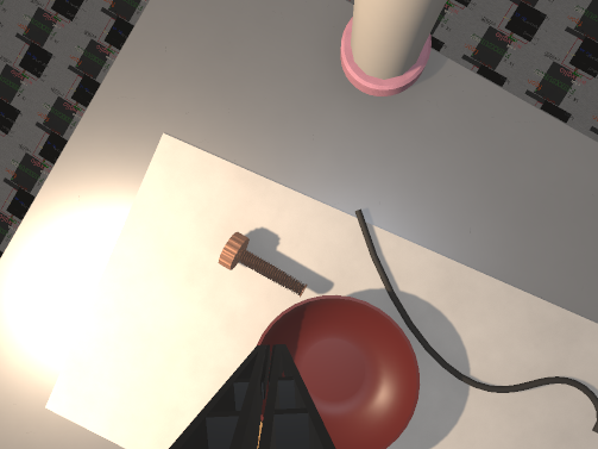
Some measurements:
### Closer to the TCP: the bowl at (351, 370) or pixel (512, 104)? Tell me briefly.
It's the bowl.

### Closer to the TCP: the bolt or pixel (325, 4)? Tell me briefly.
It's the bolt.

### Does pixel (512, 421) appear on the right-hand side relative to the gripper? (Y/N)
Y

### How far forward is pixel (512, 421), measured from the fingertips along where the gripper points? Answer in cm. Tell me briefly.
It's 27.9 cm.

